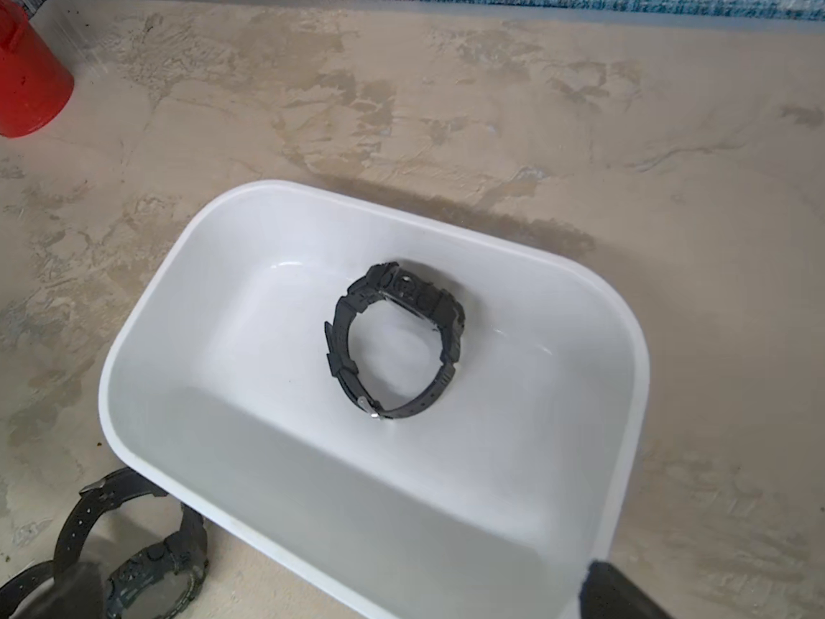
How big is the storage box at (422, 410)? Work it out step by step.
Physical size ≈ 25.4 cm
Opposite edges: (166, 257), (616, 527)
Size in pixels = √((616 - 166)² + (527 - 257)²) = 525 px
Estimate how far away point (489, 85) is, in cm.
37.3
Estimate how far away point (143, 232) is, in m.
0.388
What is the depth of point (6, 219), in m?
0.431
